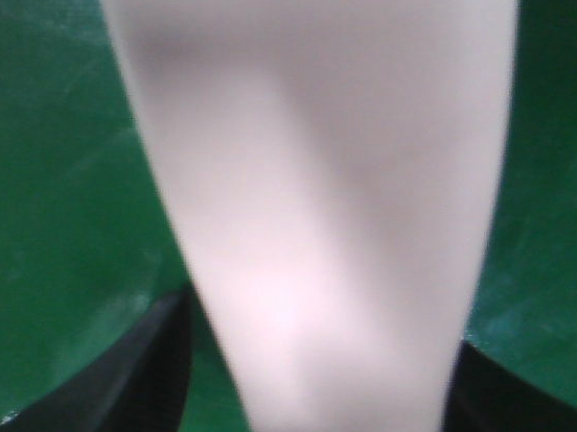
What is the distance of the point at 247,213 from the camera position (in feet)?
0.25

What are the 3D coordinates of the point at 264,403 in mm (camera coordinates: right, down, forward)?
(-4, 32, 90)

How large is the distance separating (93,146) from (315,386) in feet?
0.26

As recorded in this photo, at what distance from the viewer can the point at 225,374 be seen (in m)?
0.15

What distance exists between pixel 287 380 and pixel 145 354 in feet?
0.08

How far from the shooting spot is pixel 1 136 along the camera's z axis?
0.13 m

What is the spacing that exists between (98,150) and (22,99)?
0.067ft

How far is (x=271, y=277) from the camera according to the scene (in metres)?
0.08

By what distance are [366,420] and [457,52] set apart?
0.06 m

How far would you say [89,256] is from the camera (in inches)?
5.53

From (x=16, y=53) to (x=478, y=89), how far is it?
0.10 meters

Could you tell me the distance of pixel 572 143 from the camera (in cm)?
11.2

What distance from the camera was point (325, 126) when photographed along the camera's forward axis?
68 mm

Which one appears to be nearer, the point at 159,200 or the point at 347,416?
the point at 347,416

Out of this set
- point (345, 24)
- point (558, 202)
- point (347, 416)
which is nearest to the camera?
point (345, 24)

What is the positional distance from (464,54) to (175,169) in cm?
5.0

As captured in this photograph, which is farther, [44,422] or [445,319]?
[445,319]

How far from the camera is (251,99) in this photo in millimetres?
68

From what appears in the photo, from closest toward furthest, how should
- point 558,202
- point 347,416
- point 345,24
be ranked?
1. point 345,24
2. point 347,416
3. point 558,202

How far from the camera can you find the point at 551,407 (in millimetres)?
72

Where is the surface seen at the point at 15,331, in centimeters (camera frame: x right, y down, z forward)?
(-8.1, 3.4, 15.5)

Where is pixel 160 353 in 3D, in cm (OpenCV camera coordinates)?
(-2.4, 2.6, 9.9)
